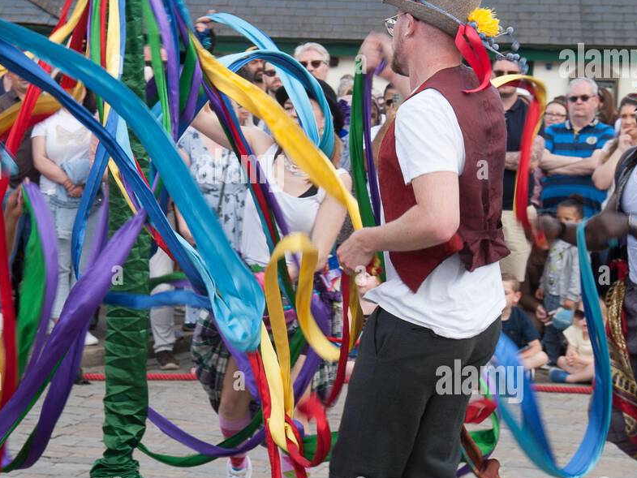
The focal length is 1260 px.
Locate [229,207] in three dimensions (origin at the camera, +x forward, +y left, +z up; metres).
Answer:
(8.11, 0.57, 0.20)

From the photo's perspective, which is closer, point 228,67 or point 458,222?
point 458,222

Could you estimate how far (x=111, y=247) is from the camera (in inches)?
159

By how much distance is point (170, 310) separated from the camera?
325 inches

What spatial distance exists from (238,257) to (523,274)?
4.81m

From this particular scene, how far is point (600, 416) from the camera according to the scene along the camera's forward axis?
185 inches

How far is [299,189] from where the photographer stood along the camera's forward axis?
5342mm

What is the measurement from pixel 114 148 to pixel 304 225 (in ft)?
5.22

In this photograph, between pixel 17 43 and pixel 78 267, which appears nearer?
pixel 17 43

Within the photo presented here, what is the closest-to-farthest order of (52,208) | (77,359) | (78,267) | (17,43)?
(17,43) → (77,359) → (78,267) → (52,208)

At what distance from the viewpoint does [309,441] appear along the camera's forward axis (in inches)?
172

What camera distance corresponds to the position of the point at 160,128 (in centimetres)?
367

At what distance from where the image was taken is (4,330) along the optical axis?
4286mm

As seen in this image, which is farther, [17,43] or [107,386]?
[107,386]

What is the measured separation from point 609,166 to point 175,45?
433 centimetres

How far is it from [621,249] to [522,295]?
334cm

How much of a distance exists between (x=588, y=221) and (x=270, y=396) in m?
1.49

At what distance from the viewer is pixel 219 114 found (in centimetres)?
449

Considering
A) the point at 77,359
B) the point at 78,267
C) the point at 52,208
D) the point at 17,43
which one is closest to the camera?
the point at 17,43

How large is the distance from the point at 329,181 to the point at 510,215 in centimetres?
458

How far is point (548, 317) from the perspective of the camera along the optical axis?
331 inches

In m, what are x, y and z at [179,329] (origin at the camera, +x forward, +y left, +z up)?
(9.02, 0.99, -0.65)

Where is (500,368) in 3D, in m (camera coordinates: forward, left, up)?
(4.33, -0.61, -0.43)
